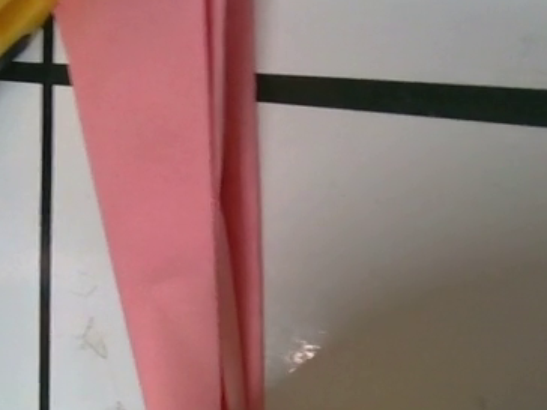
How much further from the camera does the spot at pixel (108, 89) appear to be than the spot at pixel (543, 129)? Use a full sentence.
The depth gap between the spot at pixel (543, 129) and the farther spot at pixel (108, 89) is 0.032 metres.
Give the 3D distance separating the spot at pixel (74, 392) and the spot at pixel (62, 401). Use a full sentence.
The 3D distance between the spot at pixel (74, 392) and the spot at pixel (62, 401) comes to 0.005 metres.
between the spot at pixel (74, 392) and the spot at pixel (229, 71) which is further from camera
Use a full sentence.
Between the spot at pixel (74, 392) and the spot at pixel (229, 71), the object deeper in the scene is the spot at pixel (74, 392).
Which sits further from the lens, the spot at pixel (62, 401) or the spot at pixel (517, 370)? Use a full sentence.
Comparing the spot at pixel (62, 401) and the spot at pixel (517, 370), the more distant object is the spot at pixel (62, 401).
